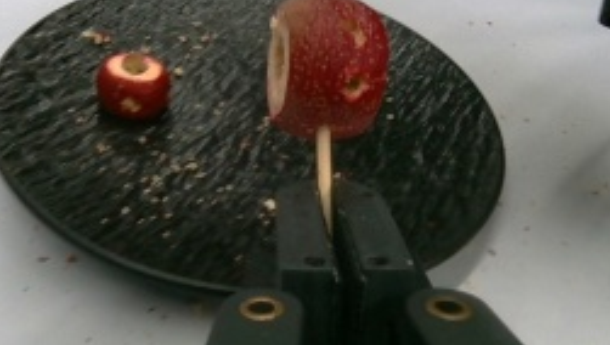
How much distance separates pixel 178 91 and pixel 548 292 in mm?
171

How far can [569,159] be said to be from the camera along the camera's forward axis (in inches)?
10.46

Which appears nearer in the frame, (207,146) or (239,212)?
(239,212)

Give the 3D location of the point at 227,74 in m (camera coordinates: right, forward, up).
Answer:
(-0.037, 0.251, 0.046)

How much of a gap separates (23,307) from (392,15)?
0.279m

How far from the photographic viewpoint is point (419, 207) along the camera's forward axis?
0.198m

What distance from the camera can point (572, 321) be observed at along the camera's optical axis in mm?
192

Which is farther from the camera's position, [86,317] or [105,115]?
[105,115]

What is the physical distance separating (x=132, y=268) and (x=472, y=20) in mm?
297

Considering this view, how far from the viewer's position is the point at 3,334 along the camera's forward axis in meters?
0.149

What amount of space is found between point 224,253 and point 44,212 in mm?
56

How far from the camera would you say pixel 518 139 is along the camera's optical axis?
0.889 feet

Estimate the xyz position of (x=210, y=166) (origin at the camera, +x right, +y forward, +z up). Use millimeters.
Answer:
(-37, 202, 2)

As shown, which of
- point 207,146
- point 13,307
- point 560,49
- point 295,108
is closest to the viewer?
point 295,108

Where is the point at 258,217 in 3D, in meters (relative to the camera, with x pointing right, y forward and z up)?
(-0.017, 0.185, -0.016)

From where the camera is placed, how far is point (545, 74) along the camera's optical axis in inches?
12.78

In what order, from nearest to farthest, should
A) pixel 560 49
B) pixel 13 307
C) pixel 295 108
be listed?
pixel 295 108 < pixel 13 307 < pixel 560 49

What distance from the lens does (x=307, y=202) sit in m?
0.090

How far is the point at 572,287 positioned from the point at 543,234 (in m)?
0.026

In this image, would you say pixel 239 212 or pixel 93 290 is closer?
pixel 93 290

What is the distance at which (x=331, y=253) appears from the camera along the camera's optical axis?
0.268ft

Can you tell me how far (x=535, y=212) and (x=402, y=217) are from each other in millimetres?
75

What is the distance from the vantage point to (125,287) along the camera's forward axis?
167 mm
